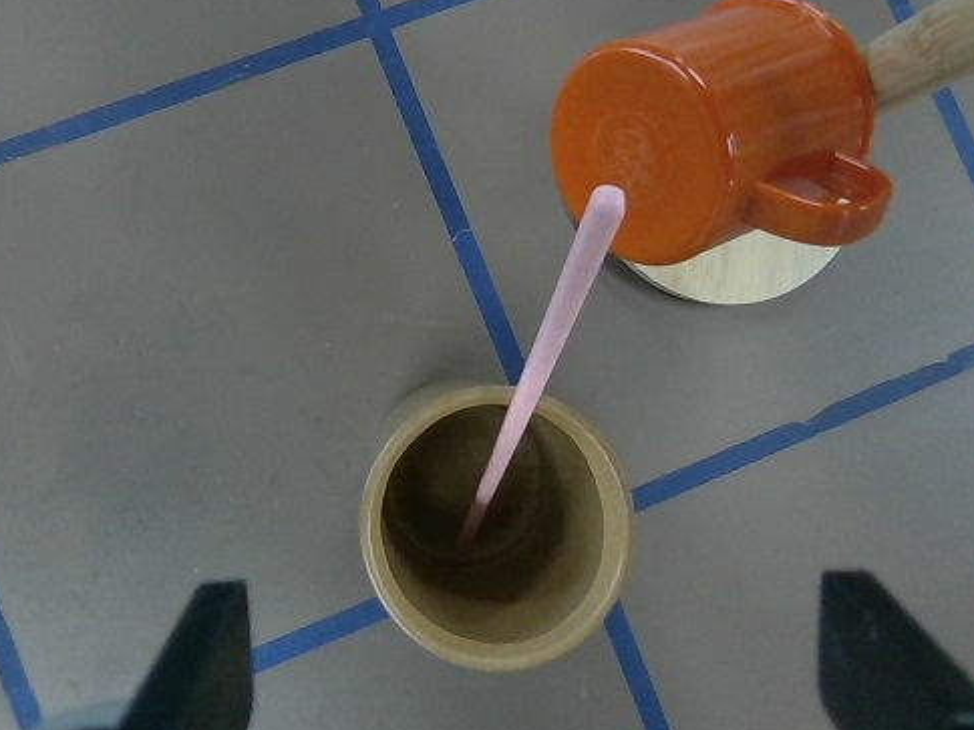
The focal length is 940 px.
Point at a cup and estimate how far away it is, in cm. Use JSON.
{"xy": [510, 602], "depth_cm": 32.2}
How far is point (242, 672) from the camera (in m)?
0.140
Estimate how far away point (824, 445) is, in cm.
41.3
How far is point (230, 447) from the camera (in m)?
0.393
